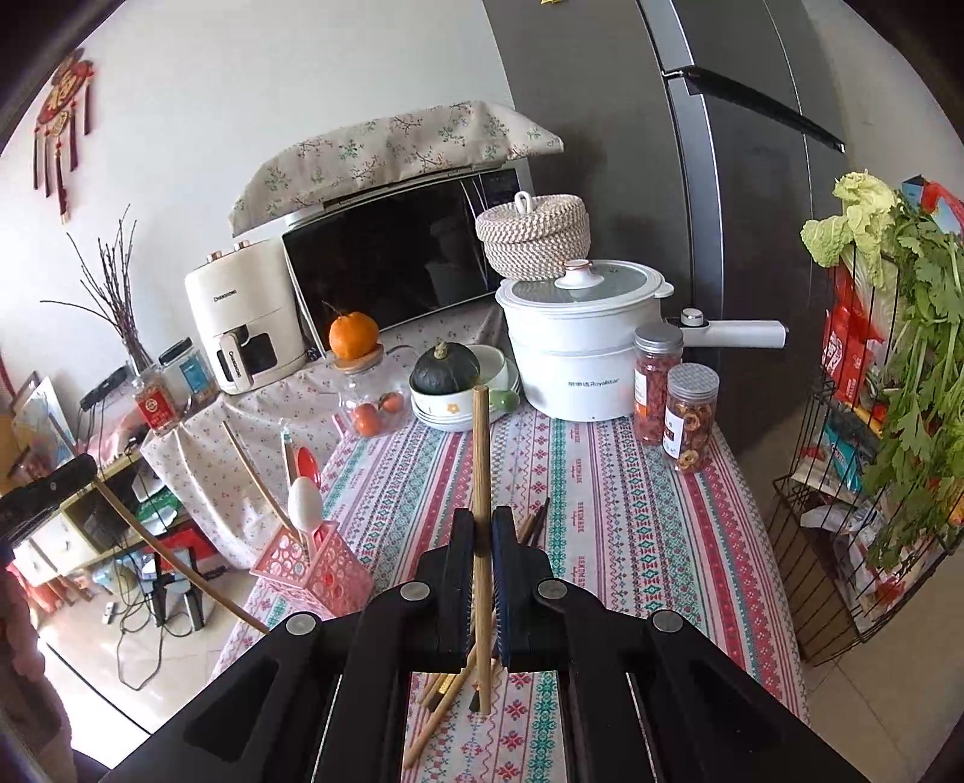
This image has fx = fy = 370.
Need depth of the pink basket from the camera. roughly 293 millimetres
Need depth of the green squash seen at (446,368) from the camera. roughly 522 millimetres
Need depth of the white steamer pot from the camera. roughly 404 millimetres
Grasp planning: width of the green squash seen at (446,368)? roughly 97 millimetres
